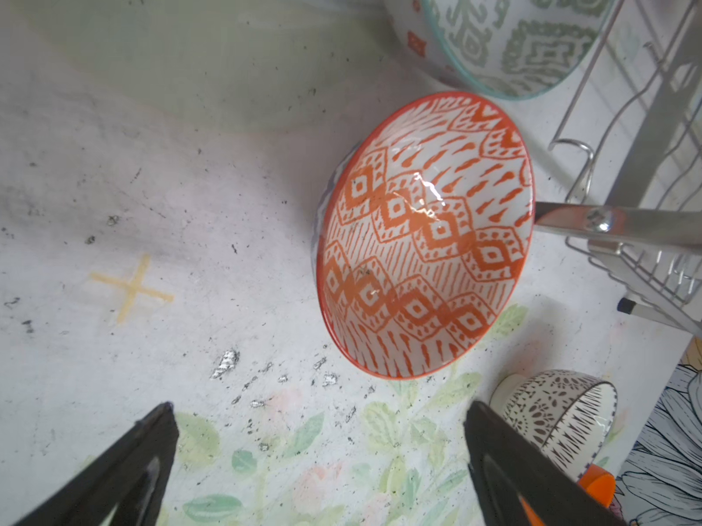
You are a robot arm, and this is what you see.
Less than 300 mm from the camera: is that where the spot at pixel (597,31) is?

Yes.

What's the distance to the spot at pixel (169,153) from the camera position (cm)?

Somewhere near 11.8 cm.

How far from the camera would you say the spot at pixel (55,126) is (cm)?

9.7 cm or so.

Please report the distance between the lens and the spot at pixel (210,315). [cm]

14.5 cm, roughly.

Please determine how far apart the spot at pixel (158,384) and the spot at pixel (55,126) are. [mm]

About 114 mm, straight-line.

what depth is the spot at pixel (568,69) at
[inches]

Approximately 5.5 in.

